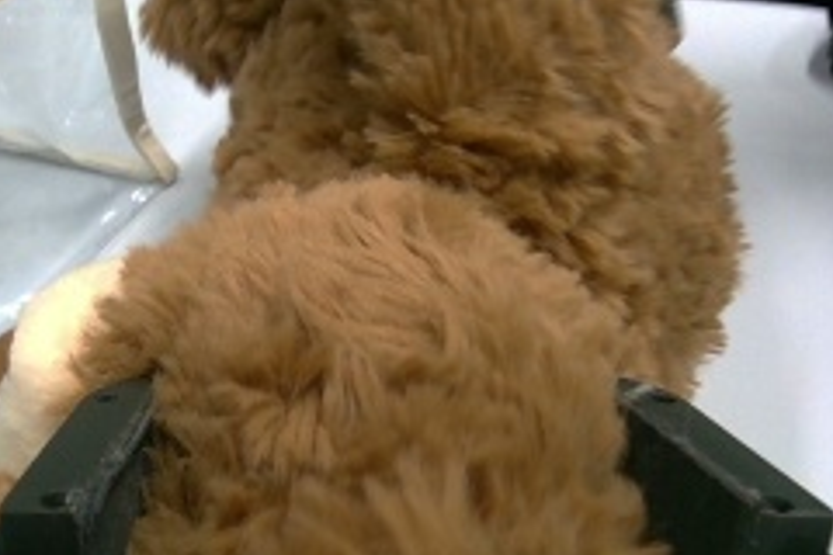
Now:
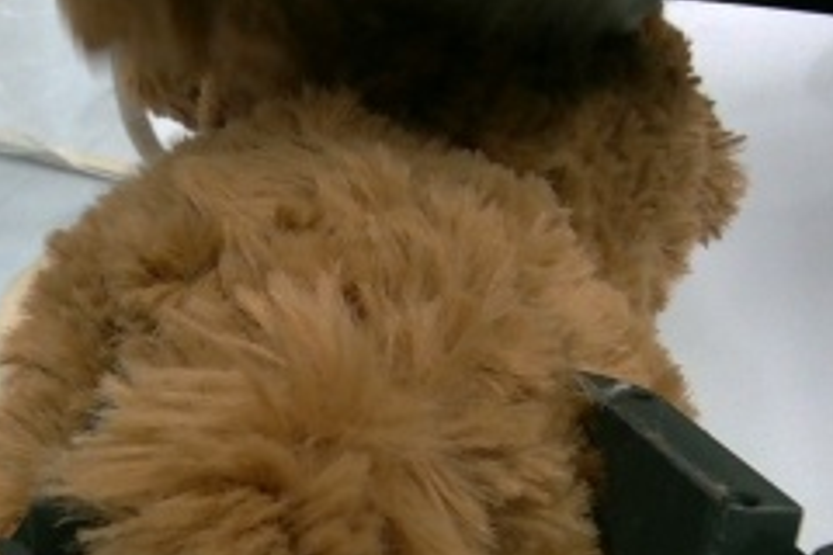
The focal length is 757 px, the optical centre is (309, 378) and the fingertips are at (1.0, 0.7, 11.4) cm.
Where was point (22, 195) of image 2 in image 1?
[27, 191]
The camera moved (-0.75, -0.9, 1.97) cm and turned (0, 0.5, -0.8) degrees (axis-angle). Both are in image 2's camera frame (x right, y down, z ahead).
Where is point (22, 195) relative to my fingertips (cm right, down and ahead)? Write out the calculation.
In image 1: (27, 191)
Lens distortion: small
Corrected for the turn = (27, 191) rotated by (0, -0.5, 0.8) degrees = (22, 186)
Disparity in y = 186 - 195 = -9 px, too small to triangulate
Depth: about 31.9 cm
Right of the camera = (x - centre x) * depth / focal length = (22 - 309) * 31.9 / 757 = -12.1 cm
Down from the camera = (y - centre y) * depth / focal length = (195 - 378) * 31.9 / 757 = -7.7 cm
From the fingertips = (right, down, depth) - fingertips = (-12.1, -7.7, 31.9) - (1.0, 0.7, 11.4) = (-13.1, -8.4, 20.5) cm
Between the fingers? no
